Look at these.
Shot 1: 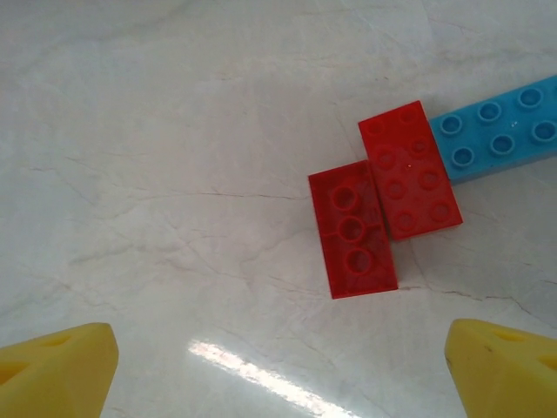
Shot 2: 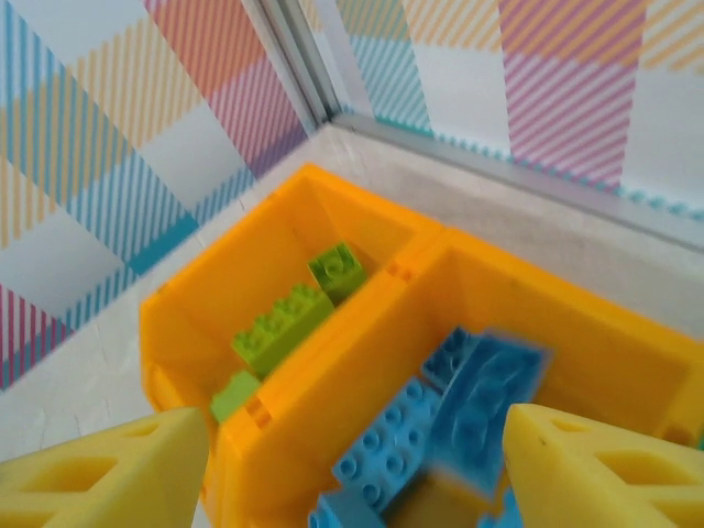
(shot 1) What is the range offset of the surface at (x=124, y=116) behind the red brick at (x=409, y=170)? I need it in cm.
10.3 cm
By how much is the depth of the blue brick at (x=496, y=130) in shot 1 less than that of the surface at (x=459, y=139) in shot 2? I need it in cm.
23.9 cm
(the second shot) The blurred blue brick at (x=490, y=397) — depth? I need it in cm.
18.1 cm
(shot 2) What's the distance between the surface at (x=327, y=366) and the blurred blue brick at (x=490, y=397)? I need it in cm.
7.0 cm
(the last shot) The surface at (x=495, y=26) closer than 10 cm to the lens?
no
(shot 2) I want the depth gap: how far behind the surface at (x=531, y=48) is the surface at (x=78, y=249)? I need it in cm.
15.2 cm
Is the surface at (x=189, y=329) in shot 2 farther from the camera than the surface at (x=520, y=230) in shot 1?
yes
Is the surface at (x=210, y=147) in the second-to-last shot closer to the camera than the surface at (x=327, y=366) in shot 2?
no
